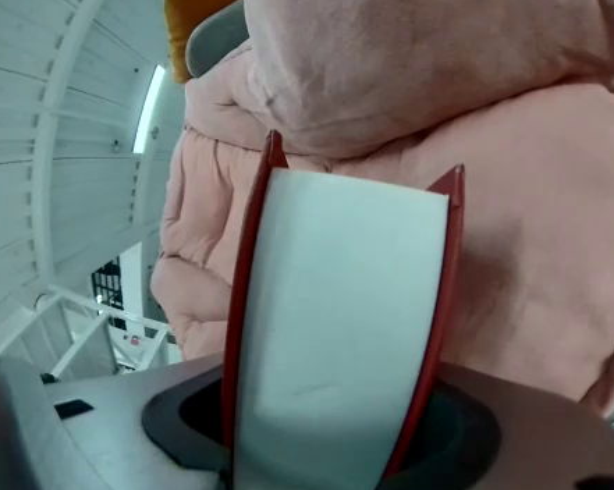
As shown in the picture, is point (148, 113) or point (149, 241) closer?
point (148, 113)

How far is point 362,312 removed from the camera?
65 millimetres

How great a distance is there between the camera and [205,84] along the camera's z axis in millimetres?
345

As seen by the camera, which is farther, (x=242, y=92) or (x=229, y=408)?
(x=242, y=92)

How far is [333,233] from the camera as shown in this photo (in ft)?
0.223

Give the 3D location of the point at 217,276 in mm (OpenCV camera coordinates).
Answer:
(-239, 84, 538)

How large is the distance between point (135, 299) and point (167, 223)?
14.859ft

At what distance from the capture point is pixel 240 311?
70mm

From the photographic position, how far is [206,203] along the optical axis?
0.517 metres

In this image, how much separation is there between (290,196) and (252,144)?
415 millimetres

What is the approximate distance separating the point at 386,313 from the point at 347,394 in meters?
0.034

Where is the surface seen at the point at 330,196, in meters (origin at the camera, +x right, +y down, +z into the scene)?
(0.008, -0.016, 0.069)

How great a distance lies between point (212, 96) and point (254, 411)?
1.600 ft

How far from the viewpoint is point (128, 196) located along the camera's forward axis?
2902mm

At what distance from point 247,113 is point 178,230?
1.264ft

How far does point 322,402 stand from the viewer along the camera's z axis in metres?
0.066

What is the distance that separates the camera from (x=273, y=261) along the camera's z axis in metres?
0.070

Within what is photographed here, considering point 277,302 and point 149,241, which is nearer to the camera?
point 277,302

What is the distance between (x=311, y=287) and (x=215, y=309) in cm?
49.3

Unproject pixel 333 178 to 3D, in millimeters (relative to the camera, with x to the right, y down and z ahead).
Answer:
(9, -23, 70)

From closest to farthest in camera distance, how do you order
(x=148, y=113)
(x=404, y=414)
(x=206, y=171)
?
(x=404, y=414)
(x=206, y=171)
(x=148, y=113)

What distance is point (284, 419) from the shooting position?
6.8 centimetres

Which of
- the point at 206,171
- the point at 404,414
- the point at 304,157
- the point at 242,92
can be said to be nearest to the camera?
the point at 404,414
